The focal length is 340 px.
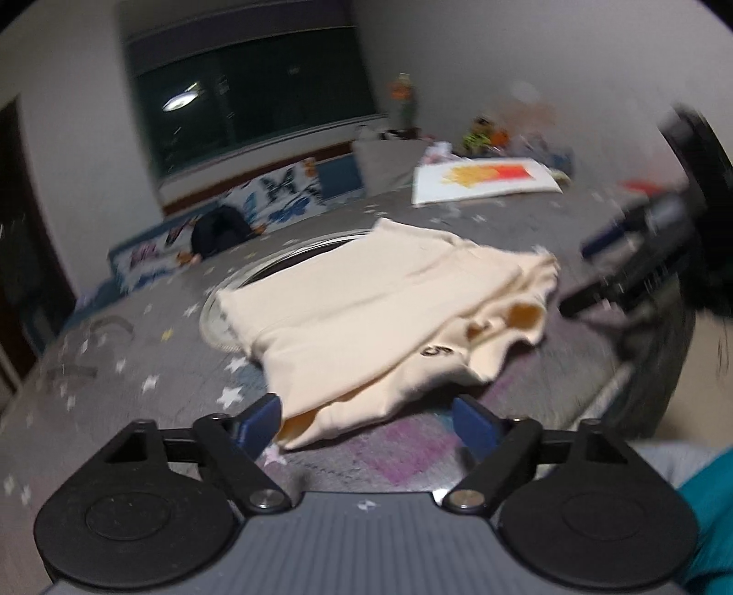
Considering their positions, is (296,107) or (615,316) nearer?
(615,316)

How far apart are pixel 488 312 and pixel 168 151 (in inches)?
112.40

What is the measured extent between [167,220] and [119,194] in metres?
0.411

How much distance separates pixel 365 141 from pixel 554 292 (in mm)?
2173

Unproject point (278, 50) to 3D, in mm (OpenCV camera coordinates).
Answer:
(-758, -2309, 2217)

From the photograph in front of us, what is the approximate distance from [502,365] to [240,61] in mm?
3110

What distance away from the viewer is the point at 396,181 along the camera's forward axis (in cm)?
203.5

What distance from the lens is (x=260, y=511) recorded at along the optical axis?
0.056 m

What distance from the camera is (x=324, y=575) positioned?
41 millimetres

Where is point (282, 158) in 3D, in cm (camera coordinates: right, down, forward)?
(-65.8, -124.7, 244.0)

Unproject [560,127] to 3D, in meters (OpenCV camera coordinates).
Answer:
(1.081, -1.055, 1.463)

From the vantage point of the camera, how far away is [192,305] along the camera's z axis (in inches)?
17.67

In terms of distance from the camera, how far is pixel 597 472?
0.059m

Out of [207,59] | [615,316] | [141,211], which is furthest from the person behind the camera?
[207,59]

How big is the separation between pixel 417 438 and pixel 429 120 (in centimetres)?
274.5

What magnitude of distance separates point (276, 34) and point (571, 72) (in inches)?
93.40

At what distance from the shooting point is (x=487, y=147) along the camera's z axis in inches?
74.06

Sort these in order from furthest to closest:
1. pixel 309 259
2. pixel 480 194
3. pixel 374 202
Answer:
pixel 374 202, pixel 480 194, pixel 309 259

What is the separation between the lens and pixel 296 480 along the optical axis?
0.560 ft

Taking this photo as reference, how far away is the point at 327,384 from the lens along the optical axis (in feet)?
0.677

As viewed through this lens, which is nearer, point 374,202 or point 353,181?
point 374,202

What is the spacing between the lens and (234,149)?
2291mm

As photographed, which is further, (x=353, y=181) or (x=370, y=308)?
(x=353, y=181)
